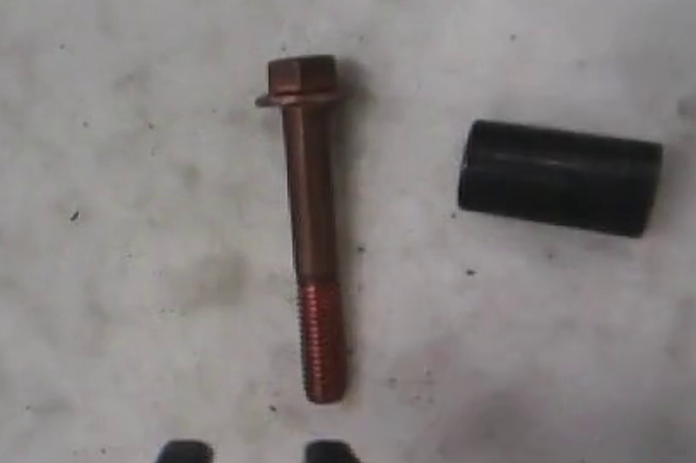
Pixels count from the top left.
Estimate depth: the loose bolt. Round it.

around 17 cm

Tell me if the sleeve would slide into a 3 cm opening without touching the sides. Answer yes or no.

yes

